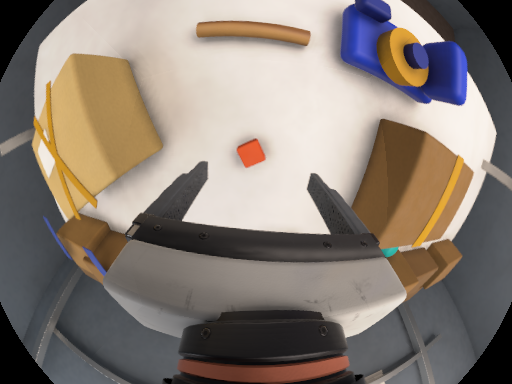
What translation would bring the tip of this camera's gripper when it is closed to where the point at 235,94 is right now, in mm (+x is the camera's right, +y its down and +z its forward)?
(-38, -144, 42)

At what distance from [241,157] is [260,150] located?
0.114 ft

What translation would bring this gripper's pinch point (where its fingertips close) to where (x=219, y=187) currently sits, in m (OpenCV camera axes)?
(-0.079, 0.011, 0.131)

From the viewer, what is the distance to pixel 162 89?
0.772 feet

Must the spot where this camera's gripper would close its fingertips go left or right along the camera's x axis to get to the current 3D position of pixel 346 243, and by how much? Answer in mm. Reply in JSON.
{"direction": "right", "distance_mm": 43}

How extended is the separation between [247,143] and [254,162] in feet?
0.115

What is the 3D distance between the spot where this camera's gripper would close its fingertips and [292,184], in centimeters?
14.6

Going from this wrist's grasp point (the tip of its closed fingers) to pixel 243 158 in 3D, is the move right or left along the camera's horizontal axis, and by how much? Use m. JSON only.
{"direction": "left", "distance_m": 0.025}

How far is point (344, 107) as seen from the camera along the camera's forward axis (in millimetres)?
254

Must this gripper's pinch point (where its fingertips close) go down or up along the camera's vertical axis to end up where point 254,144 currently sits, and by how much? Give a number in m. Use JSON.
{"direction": "up", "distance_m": 0.058}

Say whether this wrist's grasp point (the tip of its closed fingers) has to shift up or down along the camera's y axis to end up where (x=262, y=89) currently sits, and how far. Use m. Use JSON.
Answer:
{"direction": "up", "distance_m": 0.151}

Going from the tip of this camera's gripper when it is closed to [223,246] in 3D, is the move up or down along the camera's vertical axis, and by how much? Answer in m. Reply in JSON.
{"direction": "down", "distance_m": 0.044}

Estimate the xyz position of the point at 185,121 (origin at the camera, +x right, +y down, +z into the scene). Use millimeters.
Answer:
(-129, -129, 270)

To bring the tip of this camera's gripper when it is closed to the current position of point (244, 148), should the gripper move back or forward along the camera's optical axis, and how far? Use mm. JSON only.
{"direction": "forward", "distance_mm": 67}

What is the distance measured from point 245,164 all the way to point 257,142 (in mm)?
44

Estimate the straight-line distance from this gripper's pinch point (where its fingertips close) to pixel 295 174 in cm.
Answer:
13.9

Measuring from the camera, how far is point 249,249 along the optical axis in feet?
0.223

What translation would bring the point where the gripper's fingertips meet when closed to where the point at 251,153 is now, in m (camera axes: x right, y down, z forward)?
(-0.011, -0.044, 0.071)

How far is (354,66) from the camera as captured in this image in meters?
0.200

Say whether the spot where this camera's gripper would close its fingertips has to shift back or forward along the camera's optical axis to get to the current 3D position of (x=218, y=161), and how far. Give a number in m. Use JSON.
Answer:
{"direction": "forward", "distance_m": 0.103}
